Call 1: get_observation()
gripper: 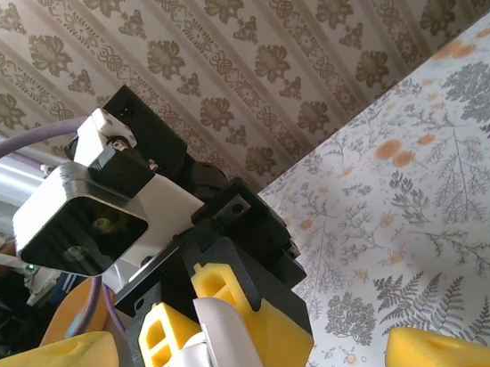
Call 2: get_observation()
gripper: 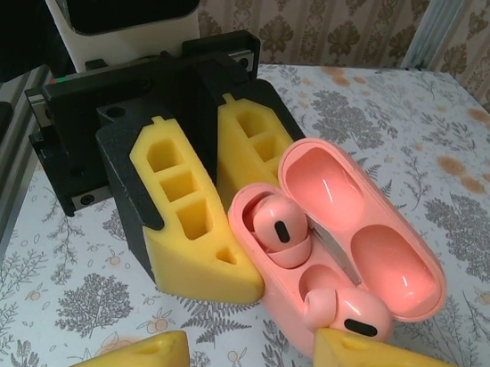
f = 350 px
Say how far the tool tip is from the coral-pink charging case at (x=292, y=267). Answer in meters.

0.024 m

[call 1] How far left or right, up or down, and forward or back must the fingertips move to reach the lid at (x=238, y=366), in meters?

Left: 0.004 m / down: 0.010 m / forward: 0.002 m

